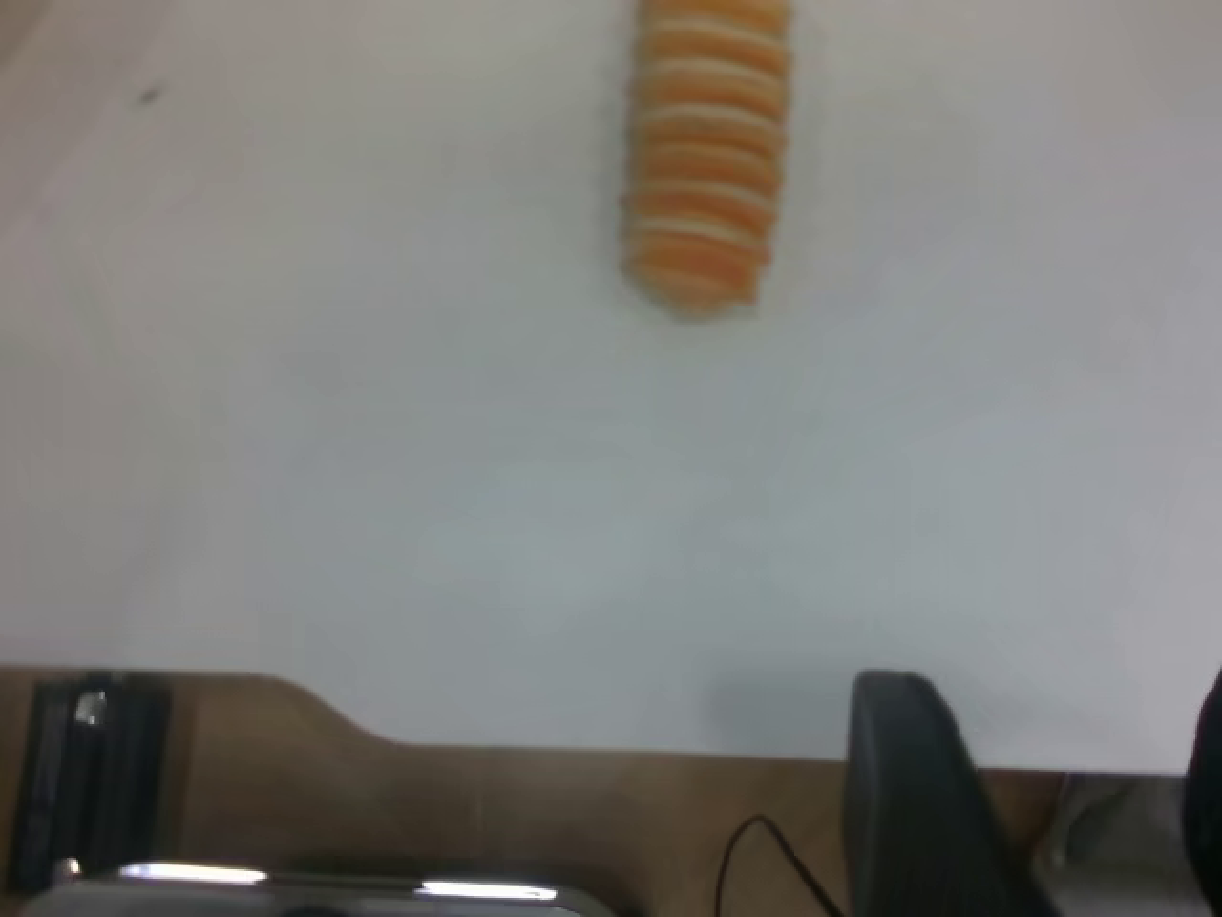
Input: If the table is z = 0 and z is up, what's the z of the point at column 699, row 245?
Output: 1.6 in.
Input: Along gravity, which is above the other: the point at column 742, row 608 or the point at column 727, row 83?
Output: The point at column 727, row 83.
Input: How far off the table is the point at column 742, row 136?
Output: 1.6 in.
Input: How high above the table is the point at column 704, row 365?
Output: 0.0 in.
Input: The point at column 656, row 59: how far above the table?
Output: 1.4 in.
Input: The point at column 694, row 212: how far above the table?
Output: 1.6 in.
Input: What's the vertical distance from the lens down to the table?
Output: 18.0 in.
